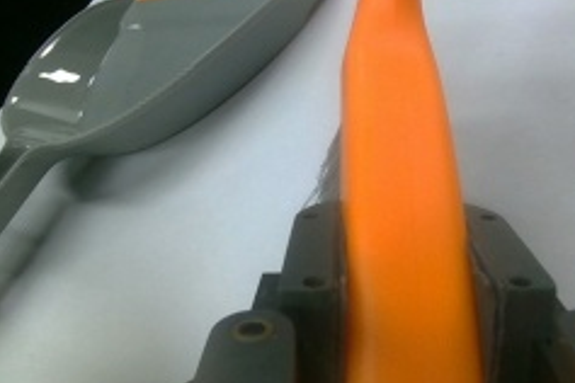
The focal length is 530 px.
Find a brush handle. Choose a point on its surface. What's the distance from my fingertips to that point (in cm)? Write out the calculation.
Where the fingertips would meet: at (389, 255), depth ≈ 11.2 cm
Brush handle: at (399, 81), depth ≈ 9.7 cm
Forward = object depth - fingertip depth = 9.7 - 11.2 = -1.5 cm
Right of the fingertips ≈ 0.1 cm
Down from the fingertips ≈ -3.3 cm
Total distance = √(forward² + right² + down²) = √((-1.5)² + 0.1² + (-3.3)²) = 3.6 cm
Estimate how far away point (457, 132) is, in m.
0.170
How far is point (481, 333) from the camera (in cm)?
8.0
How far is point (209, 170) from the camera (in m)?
0.222
